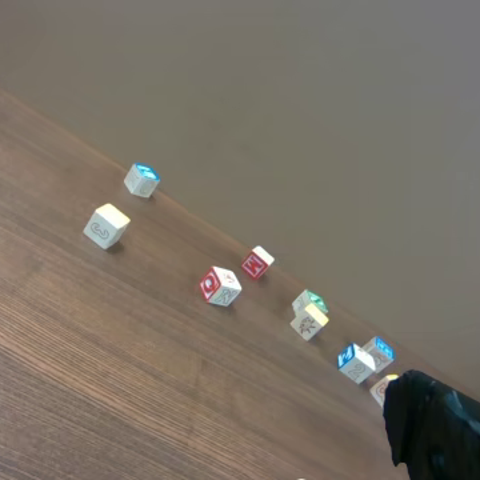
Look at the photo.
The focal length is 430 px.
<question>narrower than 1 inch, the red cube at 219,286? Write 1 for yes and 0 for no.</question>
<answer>0</answer>
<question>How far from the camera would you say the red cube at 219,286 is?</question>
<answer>46.0 centimetres</answer>
